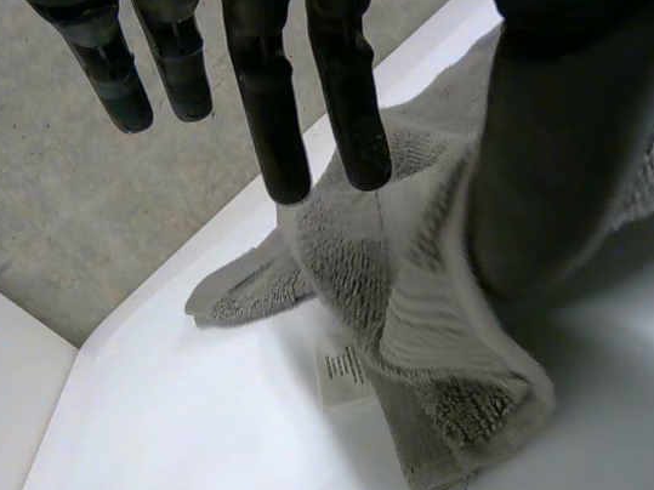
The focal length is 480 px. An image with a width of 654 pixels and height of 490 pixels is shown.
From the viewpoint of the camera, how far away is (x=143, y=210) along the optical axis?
0.645 m

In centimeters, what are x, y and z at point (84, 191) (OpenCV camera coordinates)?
(-31.4, -7.0, 61.9)

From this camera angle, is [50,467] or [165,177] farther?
[165,177]

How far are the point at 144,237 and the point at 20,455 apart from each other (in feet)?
0.992

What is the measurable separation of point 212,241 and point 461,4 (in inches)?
17.50

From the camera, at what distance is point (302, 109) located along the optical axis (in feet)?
2.193

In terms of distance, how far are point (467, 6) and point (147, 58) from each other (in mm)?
407

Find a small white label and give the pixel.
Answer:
[342, 368]

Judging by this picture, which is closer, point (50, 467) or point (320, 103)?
point (50, 467)

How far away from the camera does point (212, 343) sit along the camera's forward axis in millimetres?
364

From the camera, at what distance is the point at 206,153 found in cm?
64.9

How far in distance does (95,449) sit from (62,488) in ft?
0.112

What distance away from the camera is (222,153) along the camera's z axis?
65.4 centimetres

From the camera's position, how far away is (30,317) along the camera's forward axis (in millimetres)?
623

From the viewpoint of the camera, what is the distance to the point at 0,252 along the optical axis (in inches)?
24.08

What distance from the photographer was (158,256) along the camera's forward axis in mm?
665

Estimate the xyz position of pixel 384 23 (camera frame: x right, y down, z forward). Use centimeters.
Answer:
(8.0, -31.1, 66.9)

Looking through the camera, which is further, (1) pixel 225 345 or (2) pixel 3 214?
(2) pixel 3 214
